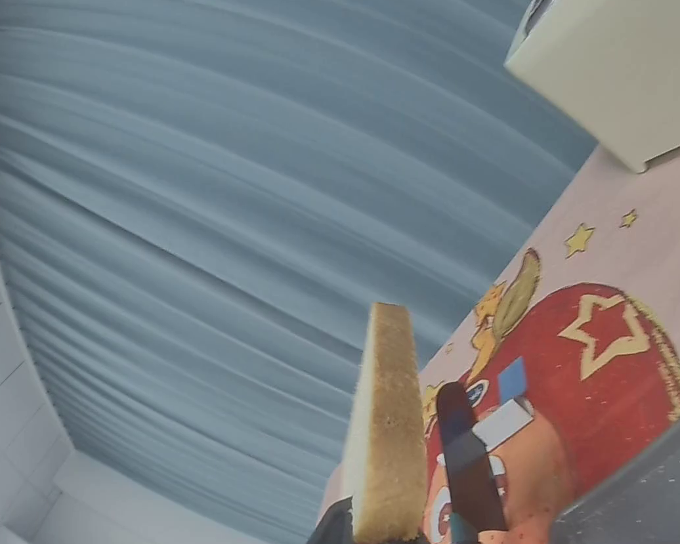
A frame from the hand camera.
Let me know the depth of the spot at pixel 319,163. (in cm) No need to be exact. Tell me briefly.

Measured from the camera, the spot at pixel 319,163 is 91 centimetres away.

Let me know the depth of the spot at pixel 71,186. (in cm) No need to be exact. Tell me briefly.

Measured from the camera, the spot at pixel 71,186 is 113 centimetres away.

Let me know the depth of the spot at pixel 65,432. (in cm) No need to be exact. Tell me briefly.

Measured from the camera, the spot at pixel 65,432 is 253 centimetres away.

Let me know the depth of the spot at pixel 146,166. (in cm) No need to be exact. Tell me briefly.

Measured from the camera, the spot at pixel 146,166 is 104 centimetres away.

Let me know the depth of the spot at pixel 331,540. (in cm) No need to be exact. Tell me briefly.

Measured from the camera, the spot at pixel 331,540 is 6 centimetres away.

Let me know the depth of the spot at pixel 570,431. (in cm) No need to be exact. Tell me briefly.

Measured from the camera, the spot at pixel 570,431 is 19 centimetres away.

